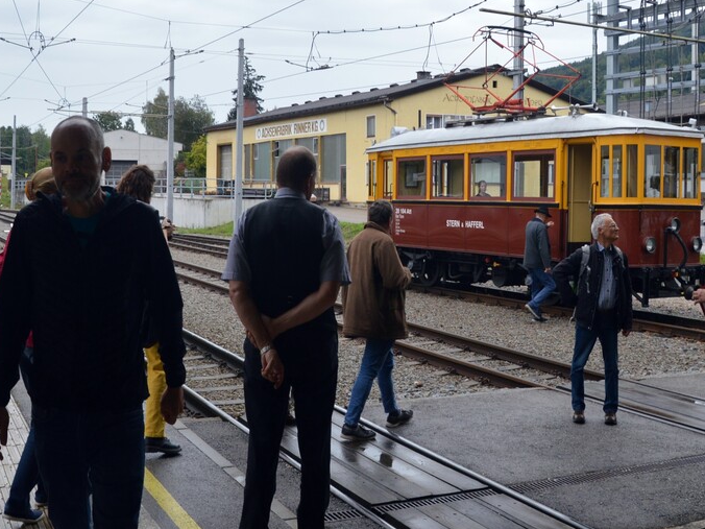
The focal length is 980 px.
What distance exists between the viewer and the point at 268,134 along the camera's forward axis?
57.4 metres

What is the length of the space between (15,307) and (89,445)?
55cm

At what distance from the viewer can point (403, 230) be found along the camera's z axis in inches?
800

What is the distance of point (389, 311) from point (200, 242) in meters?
28.3

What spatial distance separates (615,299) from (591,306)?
7.7 inches

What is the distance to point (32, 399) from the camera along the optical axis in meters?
3.38

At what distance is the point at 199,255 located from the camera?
29289 mm

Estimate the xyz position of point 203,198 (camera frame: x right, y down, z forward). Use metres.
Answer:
(-7.10, -3.15, 46.61)

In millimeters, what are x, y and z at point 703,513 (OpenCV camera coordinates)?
(2116, 1500, 6091)

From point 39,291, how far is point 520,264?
14500 mm

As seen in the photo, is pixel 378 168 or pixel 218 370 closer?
pixel 218 370

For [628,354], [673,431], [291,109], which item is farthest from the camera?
[291,109]

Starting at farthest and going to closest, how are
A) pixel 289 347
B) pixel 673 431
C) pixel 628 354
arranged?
pixel 628 354
pixel 673 431
pixel 289 347

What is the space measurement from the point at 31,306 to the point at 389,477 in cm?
363

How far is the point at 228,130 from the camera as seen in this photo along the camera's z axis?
198 feet

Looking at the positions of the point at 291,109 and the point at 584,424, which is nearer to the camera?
the point at 584,424

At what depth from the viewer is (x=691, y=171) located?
1640 centimetres

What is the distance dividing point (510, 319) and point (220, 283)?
6962mm

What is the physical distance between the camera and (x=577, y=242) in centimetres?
1641

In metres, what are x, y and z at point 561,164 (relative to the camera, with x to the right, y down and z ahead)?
(3.41, -1.64, 16.10)

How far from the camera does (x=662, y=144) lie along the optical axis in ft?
52.1

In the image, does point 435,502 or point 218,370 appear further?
point 218,370

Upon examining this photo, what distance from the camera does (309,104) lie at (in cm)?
5712
